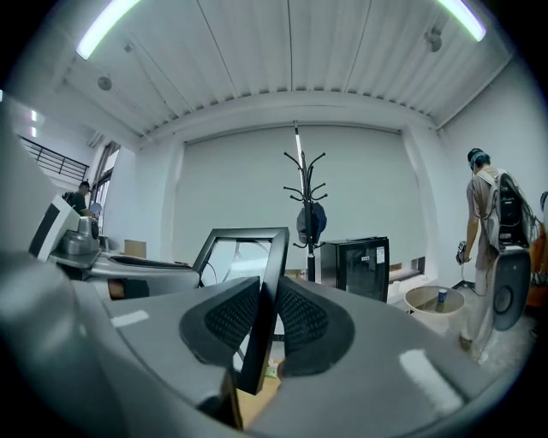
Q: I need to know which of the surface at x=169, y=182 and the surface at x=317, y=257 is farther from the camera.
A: The surface at x=169, y=182
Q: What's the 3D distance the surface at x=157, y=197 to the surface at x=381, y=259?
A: Roughly 7.6 feet
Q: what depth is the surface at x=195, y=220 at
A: Roughly 4.6 feet
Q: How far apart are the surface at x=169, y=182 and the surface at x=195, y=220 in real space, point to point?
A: Roughly 2.1 feet
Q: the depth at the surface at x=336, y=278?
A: Roughly 2.2 feet
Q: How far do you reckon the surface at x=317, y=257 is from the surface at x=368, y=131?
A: Roughly 5.8 feet
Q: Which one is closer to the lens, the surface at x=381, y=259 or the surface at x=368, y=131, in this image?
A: The surface at x=381, y=259
